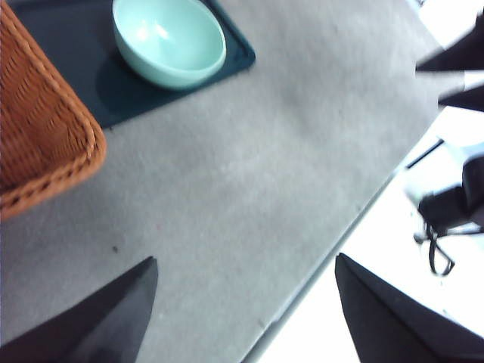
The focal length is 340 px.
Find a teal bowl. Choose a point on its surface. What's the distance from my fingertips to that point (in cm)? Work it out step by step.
Where the fingertips would meet: pixel (250, 264), depth: about 12.3 cm
Teal bowl: pixel (169, 40), depth: about 42.4 cm
Ahead = object depth - fingertip depth = 42.4 - 12.3 = 30.1 cm
Right of the fingertips: about -9.8 cm
Down from the fingertips: about -20.4 cm
Straight-line distance = sqrt(ahead^2 + right^2 + down^2) = sqrt(30.1^2 + (-9.8)^2 + (-20.4)^2) = 37.7 cm
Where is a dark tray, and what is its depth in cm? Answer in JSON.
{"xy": [91, 97], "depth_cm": 34.8}
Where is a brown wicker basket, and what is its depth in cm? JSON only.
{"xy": [38, 143], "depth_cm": 29.7}
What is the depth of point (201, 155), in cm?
38.9
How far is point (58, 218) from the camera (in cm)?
29.5
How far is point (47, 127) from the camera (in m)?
0.29
